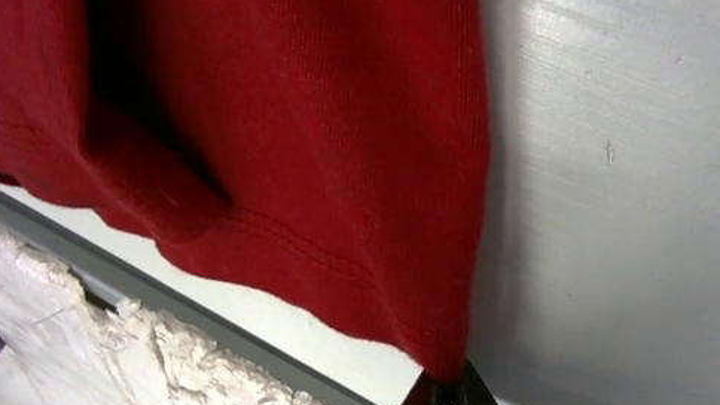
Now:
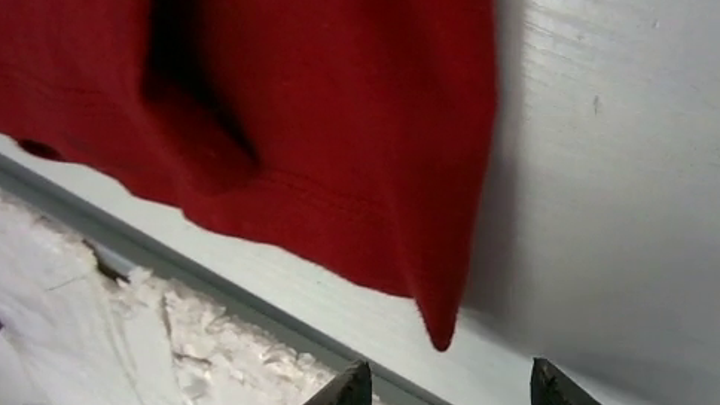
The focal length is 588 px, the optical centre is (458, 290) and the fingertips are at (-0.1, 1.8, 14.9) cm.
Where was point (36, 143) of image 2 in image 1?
[2, 174]
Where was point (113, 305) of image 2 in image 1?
[104, 336]
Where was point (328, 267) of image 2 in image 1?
[316, 315]
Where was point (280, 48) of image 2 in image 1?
[242, 85]
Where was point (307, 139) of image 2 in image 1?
[279, 182]
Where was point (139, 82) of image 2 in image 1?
[81, 131]
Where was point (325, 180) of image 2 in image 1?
[303, 227]
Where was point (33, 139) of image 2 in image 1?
out of view
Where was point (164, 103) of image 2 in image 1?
[117, 149]
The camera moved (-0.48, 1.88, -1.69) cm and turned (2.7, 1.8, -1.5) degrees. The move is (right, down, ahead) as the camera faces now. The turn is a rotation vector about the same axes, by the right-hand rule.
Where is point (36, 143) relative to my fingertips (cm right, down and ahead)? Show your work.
Same point in image 1: (2, 174)
Lens distortion: small
Corrected for the turn = (2, 174) rotated by (-2.7, -1.8, 1.5) degrees = (-21, 188)
Parallax in x = -21 − 36 = -57 px
Pixels from centre = -21 − 458 = -479 px
Depth = (focal length × move right − pixels from centre × move ahead) / parallax = (588 × (-0.48) − (-479) × (-1.69)) / (-57) = (-282.24 − 809.51) / (-57) = -1091.75 / (-57) = 19.2 cm
Right of the camera ≈ -14.0 cm
Down from the camera ≈ -4.9 cm
Offset = (right, down, depth) − fingertips = (-14.0, -4.9, 19.2) − (-0.1, 1.8, 14.9) = (-13.9, -6.7, 4.3) cm
Between the fingers? no
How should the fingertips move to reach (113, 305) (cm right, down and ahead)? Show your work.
Same point in image 1: (104, 336)
Lens distortion: small
Corrected for the turn = (104, 336) rotated by (-2.7, -1.8, 1.5) degrees = (75, 355)
Parallax in y = 355 − 305 = 50 px
Pixels from centre = 355 − 290 = 65 px
Depth = (focal length × move down − pixels from centre × move ahead) / parallax = (588 × 1.88 − 65 × (-1.69)) / 50 = (1105.44 − (-109.85)) / 50 = 1215.29 / 50 = 24.3 cm
Right of the camera ≈ -14.4 cm
Down from the camera ≈ 0.6 cm
Offset = (right, down, depth) − fingertips = (-14.4, 0.6, 24.3) − (-0.1, 1.8, 14.9) = (-14.3, -1.2, 9.4) cm
Between the fingers? no
